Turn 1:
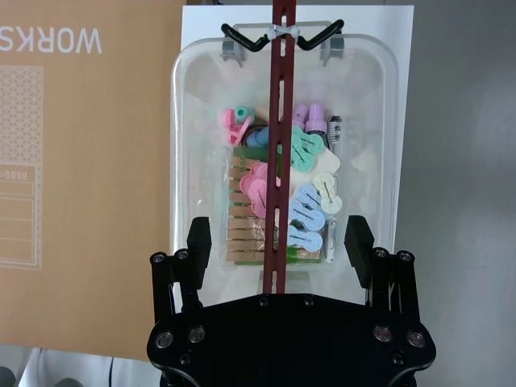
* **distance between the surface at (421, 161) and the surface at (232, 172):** 0.712 metres
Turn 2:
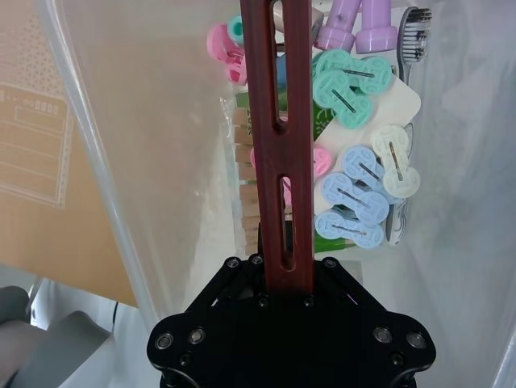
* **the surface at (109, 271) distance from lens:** 0.521 metres
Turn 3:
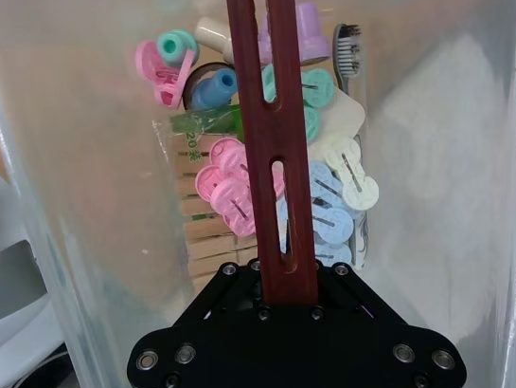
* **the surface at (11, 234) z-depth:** 0.631 metres
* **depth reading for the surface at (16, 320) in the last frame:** 0.483 metres
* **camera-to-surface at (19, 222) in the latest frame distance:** 0.632 metres
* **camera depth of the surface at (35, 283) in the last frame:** 0.504 metres
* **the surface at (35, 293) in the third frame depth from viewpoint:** 0.497 metres
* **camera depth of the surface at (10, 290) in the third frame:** 0.472 metres
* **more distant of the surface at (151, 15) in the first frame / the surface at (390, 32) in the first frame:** The surface at (151, 15) in the first frame
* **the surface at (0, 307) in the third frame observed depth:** 0.460 metres
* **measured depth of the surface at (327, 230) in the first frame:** 0.406 metres
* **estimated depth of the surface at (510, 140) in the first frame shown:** 0.860 metres
